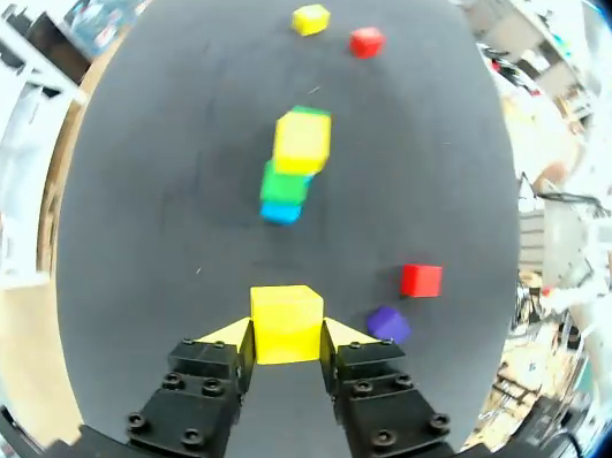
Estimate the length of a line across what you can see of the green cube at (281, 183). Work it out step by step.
Actual span ≈ 3.3 cm
Opposite edges: (262, 180), (307, 188)
Span in pixels = √((307 - 262)² + (188 - 180)²) = 46 px
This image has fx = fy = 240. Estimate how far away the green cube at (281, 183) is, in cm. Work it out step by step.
Depth = focal length × actual span / span in pixels = 240 × 3.3 / 46 = 17.2 cm
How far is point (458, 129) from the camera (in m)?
0.252
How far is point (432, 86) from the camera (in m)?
0.255
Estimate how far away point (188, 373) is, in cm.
7.0
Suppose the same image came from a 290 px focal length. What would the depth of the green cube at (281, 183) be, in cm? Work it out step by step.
Depth = focal length × actual span / span in pixels = 290 × 3.3 / 46 = 20.8 cm
